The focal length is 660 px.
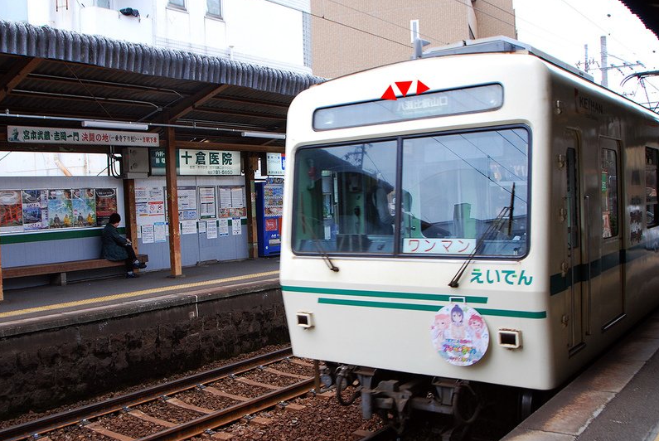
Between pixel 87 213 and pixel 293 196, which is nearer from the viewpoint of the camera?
pixel 293 196

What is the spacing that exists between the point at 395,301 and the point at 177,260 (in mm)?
7657

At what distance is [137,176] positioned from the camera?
12.0m

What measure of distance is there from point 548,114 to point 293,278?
2270 millimetres

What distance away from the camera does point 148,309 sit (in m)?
8.76

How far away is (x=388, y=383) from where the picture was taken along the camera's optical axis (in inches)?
190

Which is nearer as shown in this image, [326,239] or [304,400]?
[326,239]

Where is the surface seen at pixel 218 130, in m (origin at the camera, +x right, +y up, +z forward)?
(-1.86, 1.51, 10.90)

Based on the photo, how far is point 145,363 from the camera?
8716mm

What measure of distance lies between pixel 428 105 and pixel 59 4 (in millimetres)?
18518

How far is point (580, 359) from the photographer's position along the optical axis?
488 centimetres

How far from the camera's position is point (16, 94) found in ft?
29.5

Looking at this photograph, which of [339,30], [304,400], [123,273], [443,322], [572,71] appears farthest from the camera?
[339,30]

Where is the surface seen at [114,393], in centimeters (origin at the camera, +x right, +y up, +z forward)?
(-272, -218, 828)

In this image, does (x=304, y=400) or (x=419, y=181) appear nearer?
(x=419, y=181)

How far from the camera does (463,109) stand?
449 centimetres

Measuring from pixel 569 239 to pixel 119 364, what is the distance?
6.01 m

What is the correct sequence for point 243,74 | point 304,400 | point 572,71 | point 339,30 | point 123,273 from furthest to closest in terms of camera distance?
point 339,30 → point 123,273 → point 243,74 → point 304,400 → point 572,71

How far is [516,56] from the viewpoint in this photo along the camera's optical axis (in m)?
4.33

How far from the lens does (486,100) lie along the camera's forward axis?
4394 millimetres

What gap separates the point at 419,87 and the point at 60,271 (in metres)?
8.36

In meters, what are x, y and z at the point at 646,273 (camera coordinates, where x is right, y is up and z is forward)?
(3.16, -0.52, 6.73)

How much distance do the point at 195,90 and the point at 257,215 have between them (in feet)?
15.9
